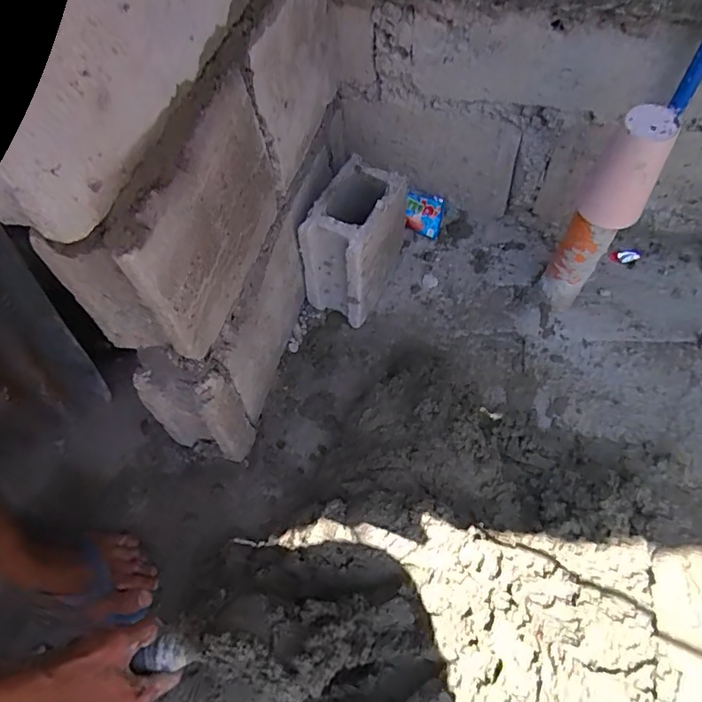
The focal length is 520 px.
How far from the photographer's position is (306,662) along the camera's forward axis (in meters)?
0.497

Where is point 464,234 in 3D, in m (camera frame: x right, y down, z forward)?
(0.203, -0.209, 0.936)

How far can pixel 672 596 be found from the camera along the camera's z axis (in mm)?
631

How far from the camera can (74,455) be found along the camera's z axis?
76.5 cm

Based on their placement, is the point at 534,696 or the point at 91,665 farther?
the point at 534,696

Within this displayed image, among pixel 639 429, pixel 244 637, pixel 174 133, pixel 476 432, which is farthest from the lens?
pixel 639 429

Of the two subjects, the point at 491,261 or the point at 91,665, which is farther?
the point at 491,261

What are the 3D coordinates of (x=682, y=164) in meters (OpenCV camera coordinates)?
(0.486, -0.273, 0.763)

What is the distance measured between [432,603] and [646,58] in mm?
709

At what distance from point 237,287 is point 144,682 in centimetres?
39.2

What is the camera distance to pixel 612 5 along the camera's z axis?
61.1 cm

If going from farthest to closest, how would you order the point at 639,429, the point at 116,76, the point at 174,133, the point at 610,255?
the point at 610,255
the point at 639,429
the point at 174,133
the point at 116,76

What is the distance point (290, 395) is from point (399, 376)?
171mm

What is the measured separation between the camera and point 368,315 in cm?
86.5

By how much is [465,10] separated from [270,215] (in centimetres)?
37.4

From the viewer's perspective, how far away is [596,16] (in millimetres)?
629

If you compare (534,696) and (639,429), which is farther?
(639,429)

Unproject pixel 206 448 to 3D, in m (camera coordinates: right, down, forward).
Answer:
(-0.198, 0.133, 0.712)

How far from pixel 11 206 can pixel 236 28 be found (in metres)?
0.267

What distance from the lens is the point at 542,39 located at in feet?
2.253

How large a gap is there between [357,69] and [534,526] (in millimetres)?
690

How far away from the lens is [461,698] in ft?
1.624

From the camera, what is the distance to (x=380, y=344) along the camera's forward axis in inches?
33.13
